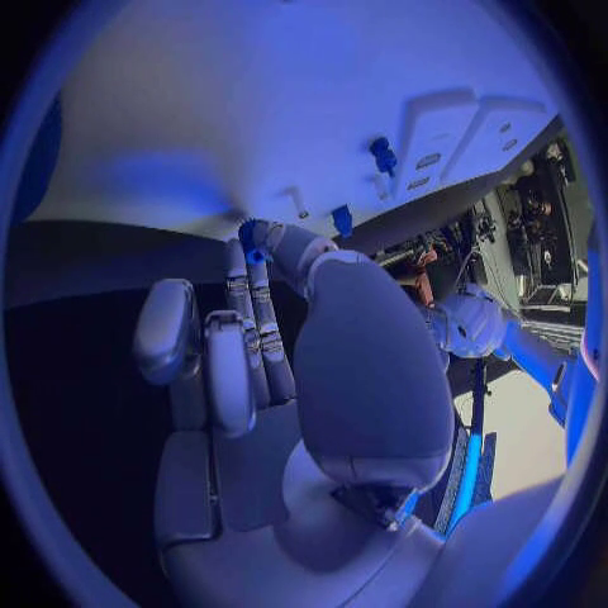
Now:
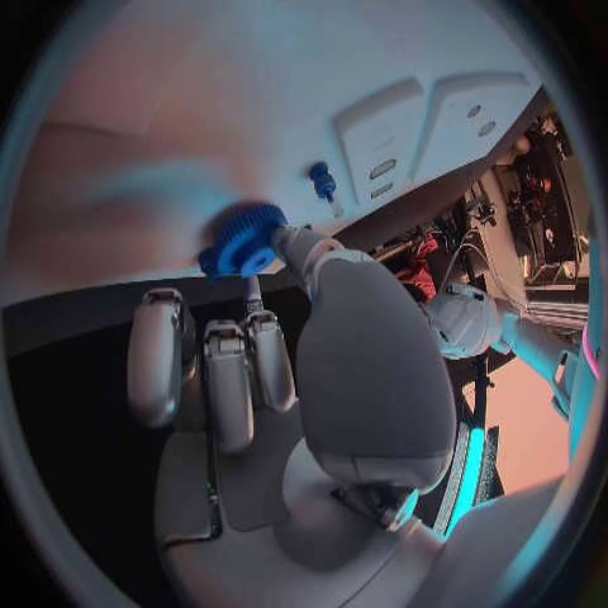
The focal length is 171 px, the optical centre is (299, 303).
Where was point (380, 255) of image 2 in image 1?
[382, 260]
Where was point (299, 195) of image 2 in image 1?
[354, 167]
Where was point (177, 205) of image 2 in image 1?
[246, 128]
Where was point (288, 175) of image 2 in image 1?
[356, 140]
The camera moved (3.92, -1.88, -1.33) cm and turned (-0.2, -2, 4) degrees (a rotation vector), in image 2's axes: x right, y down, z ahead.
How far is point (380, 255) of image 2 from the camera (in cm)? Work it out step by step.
In image 1: (382, 260)
Lens distortion: too large to triangulate
Depth ≈ 143.3 cm
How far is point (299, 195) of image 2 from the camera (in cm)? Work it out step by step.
In image 1: (354, 167)
Lens distortion: too large to triangulate
Depth ≈ 12.0 cm
